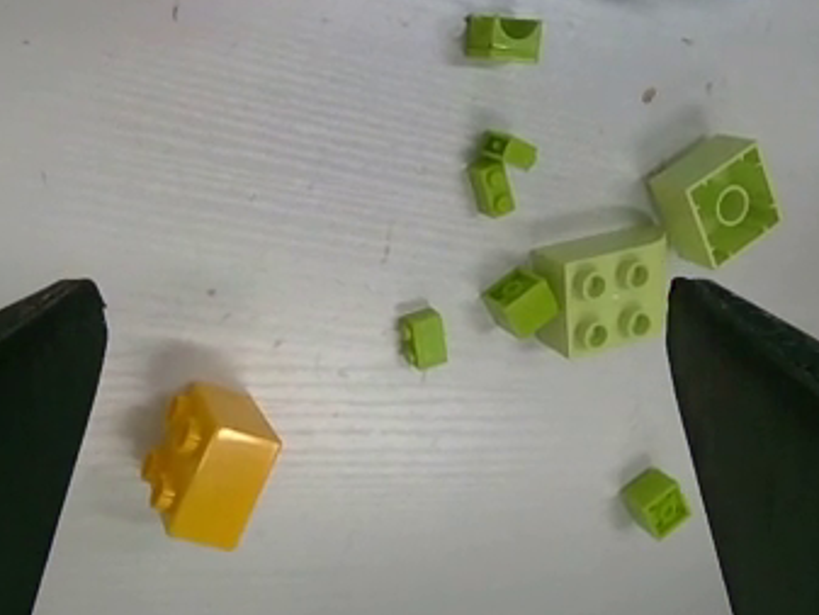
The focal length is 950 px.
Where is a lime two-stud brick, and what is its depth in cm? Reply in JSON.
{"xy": [654, 499], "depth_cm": 32.8}
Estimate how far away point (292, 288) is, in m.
0.27
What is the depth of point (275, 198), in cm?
26.6
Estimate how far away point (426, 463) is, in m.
0.30
